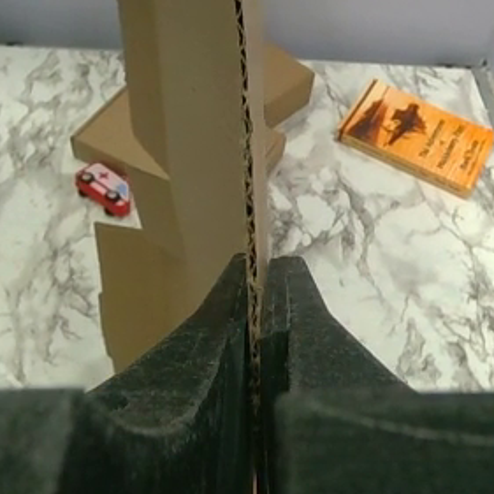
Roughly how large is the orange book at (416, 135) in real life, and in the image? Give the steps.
Actual span ≈ 17.1 cm
Edge pixels: (354, 107), (482, 165)
Span in the image = √((482 − 354)² + (165 − 107)²) = 141 px
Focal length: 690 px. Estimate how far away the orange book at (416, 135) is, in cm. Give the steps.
Distance = focal length × actual span / span in the image = 690 × 17.1 / 141 = 83.7 cm
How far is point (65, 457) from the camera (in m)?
0.032
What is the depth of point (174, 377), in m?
0.082
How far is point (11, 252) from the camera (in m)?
0.689
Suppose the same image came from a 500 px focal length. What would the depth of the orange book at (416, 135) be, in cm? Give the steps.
Distance = focal length × actual span / span in the image = 500 × 17.1 / 141 = 60.6 cm
